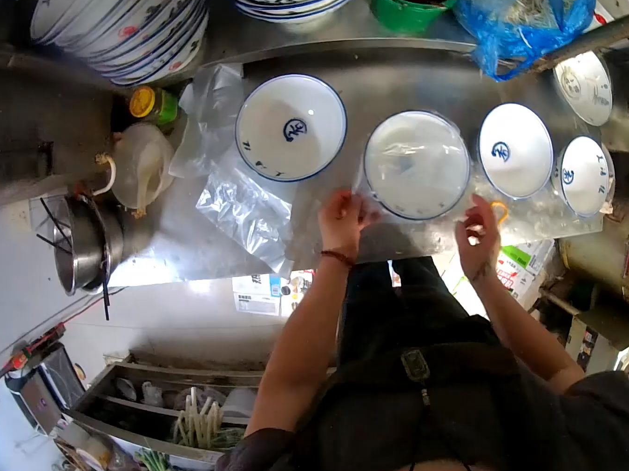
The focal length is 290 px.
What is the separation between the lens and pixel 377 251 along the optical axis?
550mm

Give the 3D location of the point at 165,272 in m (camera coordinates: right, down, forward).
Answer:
(-0.352, 0.083, 0.607)

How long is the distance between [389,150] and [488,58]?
0.22 meters

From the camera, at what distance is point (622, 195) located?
793 mm

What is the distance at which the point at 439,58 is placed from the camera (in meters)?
0.50

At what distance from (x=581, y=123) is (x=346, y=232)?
67.6 centimetres

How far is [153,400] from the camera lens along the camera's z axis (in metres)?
1.42

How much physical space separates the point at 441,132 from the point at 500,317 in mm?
309

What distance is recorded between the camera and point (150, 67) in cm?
31.2

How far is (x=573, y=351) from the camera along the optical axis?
896 mm

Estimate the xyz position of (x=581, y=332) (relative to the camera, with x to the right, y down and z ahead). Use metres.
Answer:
(1.243, 0.466, 0.855)

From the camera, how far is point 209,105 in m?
0.46

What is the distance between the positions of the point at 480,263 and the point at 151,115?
644 millimetres

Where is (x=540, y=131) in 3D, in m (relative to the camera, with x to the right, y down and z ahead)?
(0.484, -0.240, 0.455)

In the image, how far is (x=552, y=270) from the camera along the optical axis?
1303mm

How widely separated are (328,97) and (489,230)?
0.33 metres

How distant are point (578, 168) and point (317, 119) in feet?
2.00

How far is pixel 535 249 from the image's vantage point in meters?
1.29
